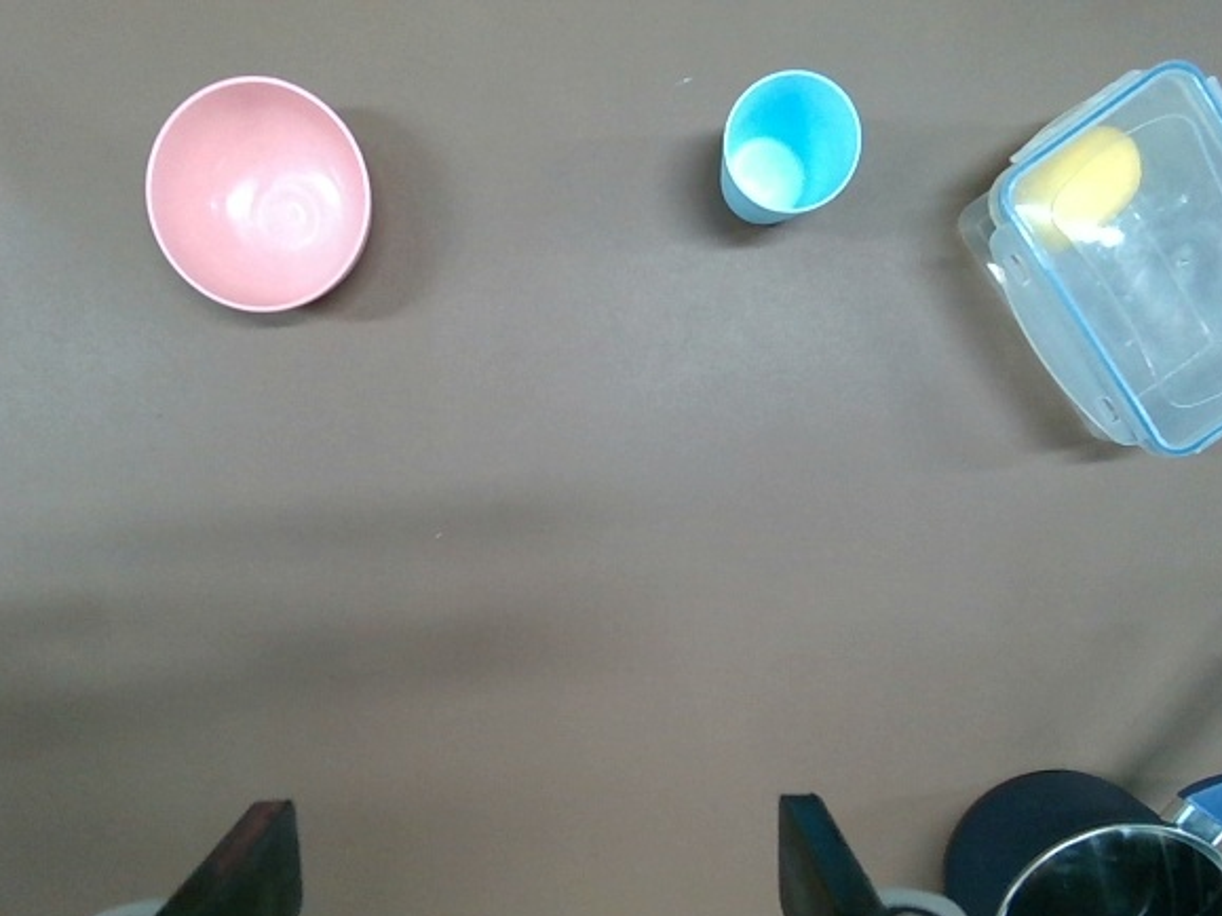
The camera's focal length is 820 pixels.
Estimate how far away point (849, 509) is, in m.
0.56
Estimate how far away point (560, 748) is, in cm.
58.5
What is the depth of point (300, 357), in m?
0.55
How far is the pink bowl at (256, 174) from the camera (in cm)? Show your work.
Physical span ≈ 13.6 cm
Edges: (180, 273), (337, 116)
Span in pixels = √((337 - 180)² + (273 - 116)²) = 222 px
Depth = focal length · physical span / span in pixels = 820 · 13.6 / 222 = 50.2 cm
